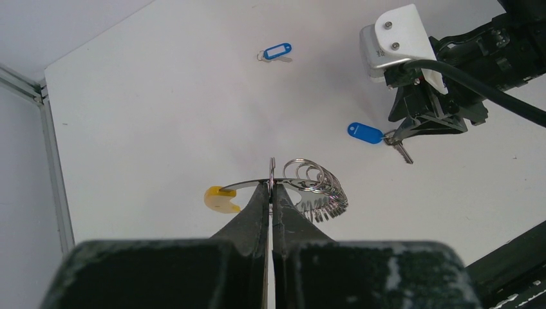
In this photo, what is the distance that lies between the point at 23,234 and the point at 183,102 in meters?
0.325

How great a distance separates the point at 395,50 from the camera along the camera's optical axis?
0.656 feet

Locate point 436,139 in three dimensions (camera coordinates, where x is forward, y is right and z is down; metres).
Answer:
(0.359, 0.210, -0.023)

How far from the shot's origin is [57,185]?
490 millimetres

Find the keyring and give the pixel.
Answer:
[314,188]

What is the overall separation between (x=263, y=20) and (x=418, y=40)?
1.194 ft

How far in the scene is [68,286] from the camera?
30 mm

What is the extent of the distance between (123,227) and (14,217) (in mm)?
186

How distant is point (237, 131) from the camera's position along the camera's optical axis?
1.414 ft

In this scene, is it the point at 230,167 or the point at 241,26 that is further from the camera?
the point at 241,26

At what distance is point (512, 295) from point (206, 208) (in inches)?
14.51

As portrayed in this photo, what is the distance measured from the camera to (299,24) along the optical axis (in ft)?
1.572

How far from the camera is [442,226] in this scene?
1.056ft

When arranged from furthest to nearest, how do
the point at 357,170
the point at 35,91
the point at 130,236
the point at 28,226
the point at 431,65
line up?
the point at 35,91 > the point at 28,226 > the point at 130,236 > the point at 357,170 > the point at 431,65

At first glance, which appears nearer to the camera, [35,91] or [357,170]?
[357,170]

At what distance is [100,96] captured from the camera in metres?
0.526

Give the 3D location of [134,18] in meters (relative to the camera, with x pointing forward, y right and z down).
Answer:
(0.586, -0.300, -0.295)

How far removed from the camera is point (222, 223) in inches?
15.13
